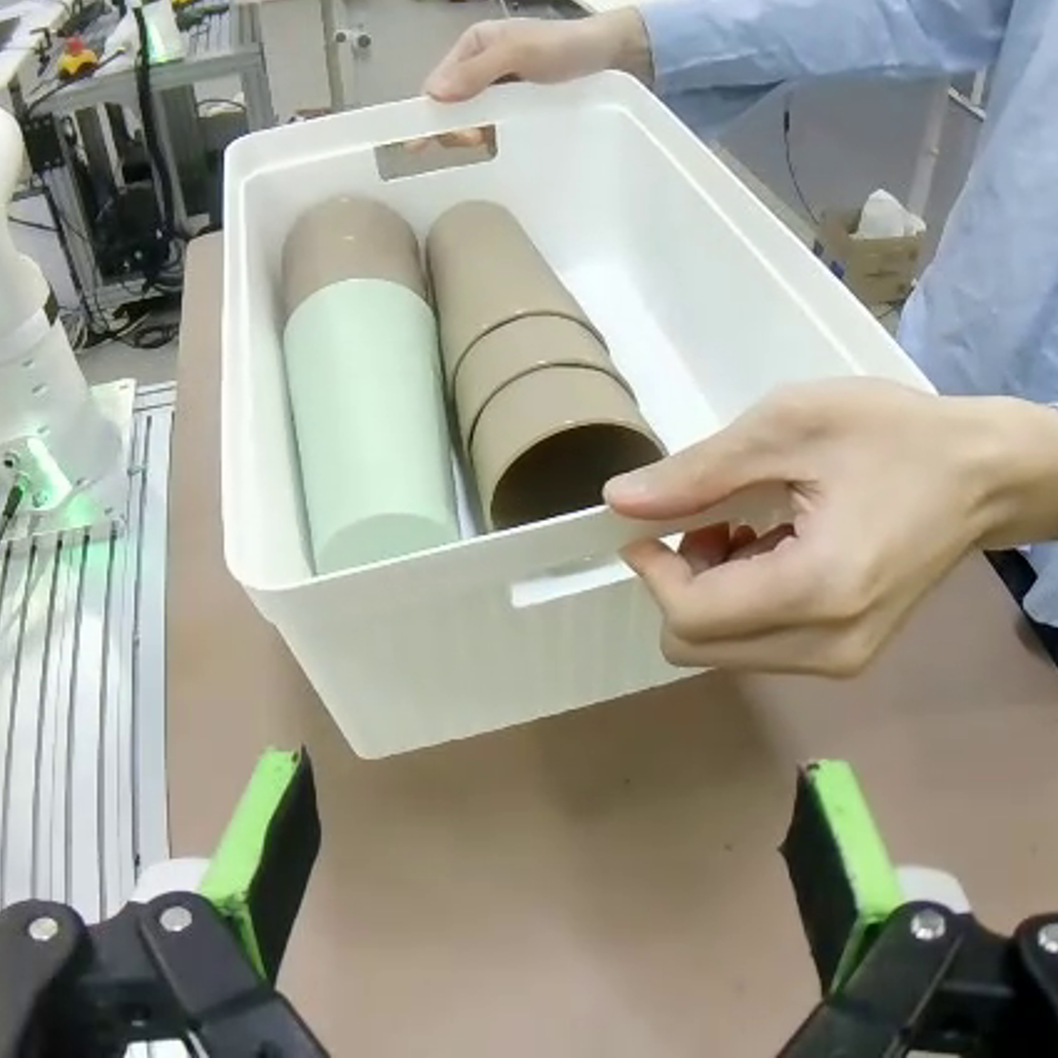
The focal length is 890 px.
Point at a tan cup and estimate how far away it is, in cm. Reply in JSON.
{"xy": [344, 237], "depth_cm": 50.4}
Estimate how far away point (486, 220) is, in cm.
53.1
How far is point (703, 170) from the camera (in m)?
0.46
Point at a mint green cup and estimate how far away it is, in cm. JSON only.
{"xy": [359, 342], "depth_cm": 43.7}
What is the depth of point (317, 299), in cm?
46.8
